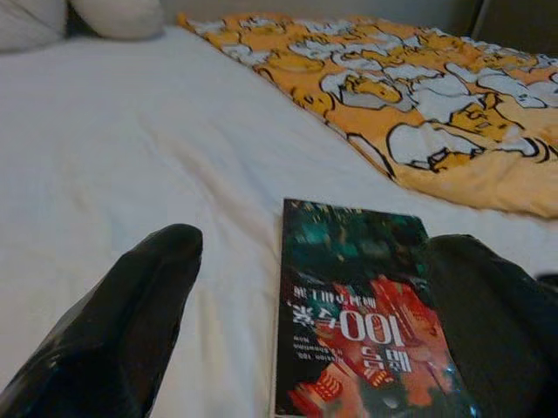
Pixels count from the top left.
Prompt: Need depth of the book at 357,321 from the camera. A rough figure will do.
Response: Approx. 259 mm

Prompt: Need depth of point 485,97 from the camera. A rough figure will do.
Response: Approx. 657 mm

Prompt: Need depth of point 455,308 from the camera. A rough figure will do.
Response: Approx. 85 mm

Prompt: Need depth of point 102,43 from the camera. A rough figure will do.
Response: Approx. 833 mm

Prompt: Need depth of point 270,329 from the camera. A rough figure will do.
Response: Approx. 259 mm

